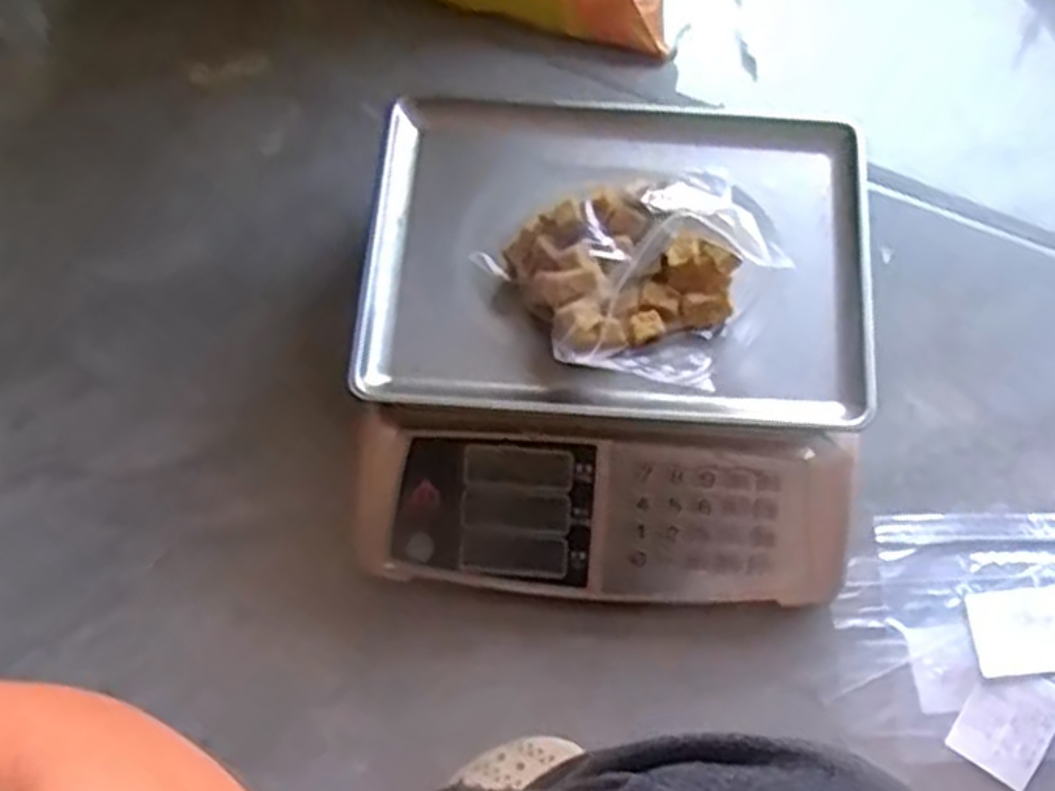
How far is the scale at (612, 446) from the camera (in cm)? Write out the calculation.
Opposite edges: (348, 358), (876, 358)
Real span ≈ 37.6 cm
Span in pixels = 876 - 348 = 528 px
Focal length ≈ 1040 px
Depth = focal length · real span / span in pixels = 1040 · 37.6 / 528 = 74.1 cm
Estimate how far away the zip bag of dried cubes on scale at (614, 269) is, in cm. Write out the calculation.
Opposite edges: (473, 261), (793, 263)
Real span ≈ 20.4 cm
Span in pixels = √((793 - 473)² + (263 - 261)²) = 320 px
Depth = focal length · real span / span in pixels = 1040 · 20.4 / 320 = 66.3 cm
